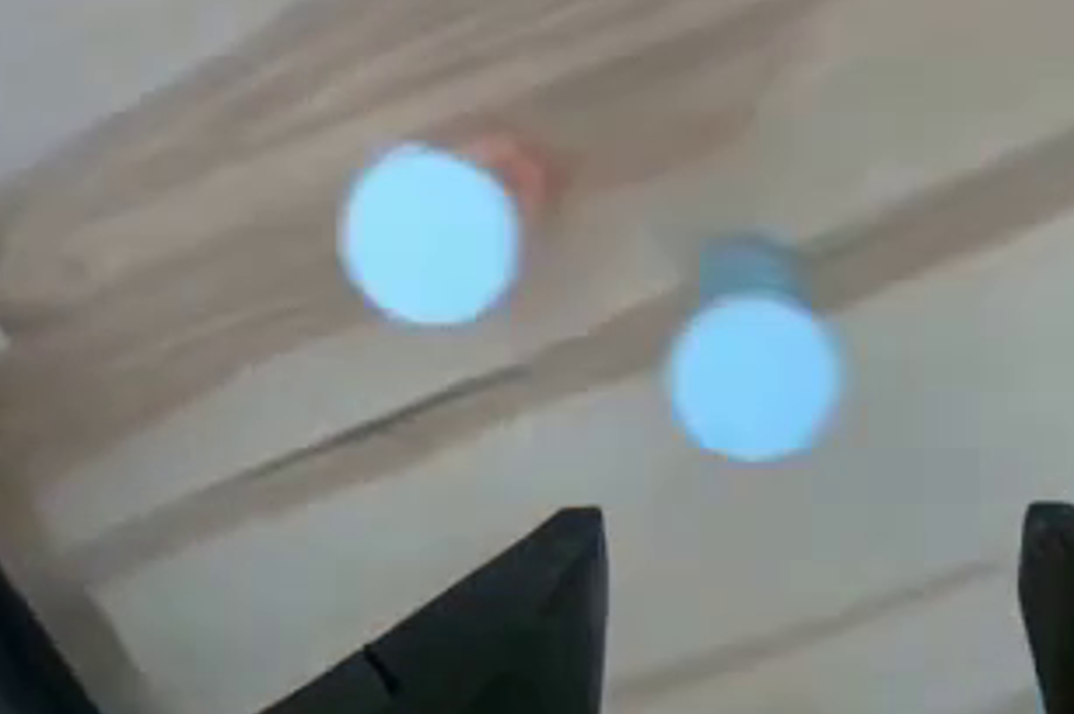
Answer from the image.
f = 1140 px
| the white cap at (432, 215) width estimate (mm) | 26 |
